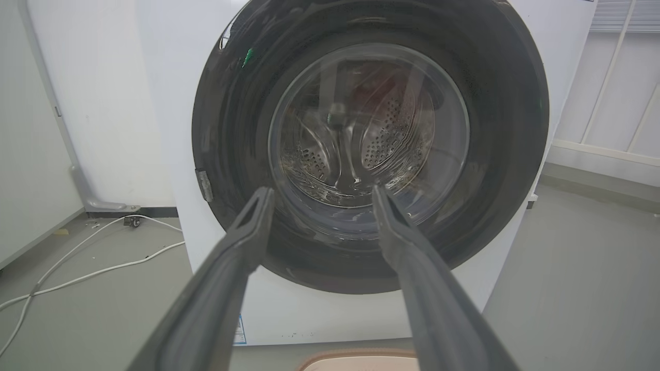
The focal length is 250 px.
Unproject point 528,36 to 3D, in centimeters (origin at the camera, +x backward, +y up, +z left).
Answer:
(-29.6, 17.1, -24.2)

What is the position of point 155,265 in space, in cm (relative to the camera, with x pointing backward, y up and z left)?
(-82.6, -29.5, 58.0)

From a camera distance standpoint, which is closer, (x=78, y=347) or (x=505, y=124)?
(x=505, y=124)

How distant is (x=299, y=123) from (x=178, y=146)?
181mm

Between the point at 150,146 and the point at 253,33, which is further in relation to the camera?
the point at 150,146

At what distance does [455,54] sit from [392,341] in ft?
2.006

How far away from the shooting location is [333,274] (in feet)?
1.453

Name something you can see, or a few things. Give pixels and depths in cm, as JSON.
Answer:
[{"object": "shut washing machine door", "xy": [495, 129], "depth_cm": 35.5}]

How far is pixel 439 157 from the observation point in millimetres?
430

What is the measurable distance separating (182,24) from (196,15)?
0.070 feet

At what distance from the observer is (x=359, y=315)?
0.536m

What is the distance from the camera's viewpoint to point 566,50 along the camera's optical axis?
0.346 metres

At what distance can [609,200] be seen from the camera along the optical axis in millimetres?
1264

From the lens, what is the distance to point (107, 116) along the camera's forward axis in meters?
0.880

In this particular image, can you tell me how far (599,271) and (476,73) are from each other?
995 millimetres

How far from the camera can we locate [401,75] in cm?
36.6

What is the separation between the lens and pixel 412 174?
0.467 m

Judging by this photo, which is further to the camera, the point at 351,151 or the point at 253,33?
the point at 351,151
